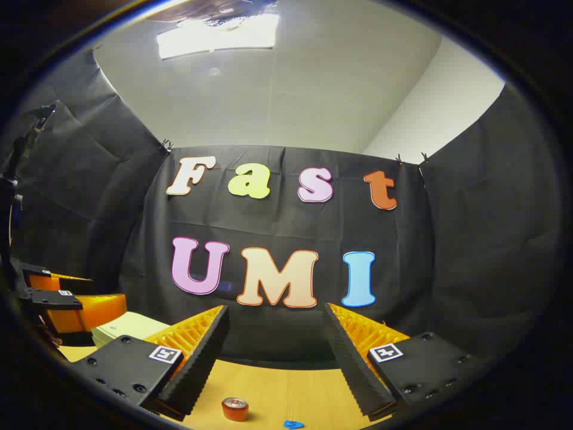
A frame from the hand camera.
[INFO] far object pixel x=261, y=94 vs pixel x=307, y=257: pixel x=261, y=94
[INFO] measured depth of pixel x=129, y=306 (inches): 24.6
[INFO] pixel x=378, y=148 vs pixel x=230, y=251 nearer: pixel x=230, y=251
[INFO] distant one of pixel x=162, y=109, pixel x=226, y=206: pixel x=162, y=109
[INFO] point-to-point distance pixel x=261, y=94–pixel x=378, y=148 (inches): 63.1
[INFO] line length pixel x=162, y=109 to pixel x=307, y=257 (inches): 104.8
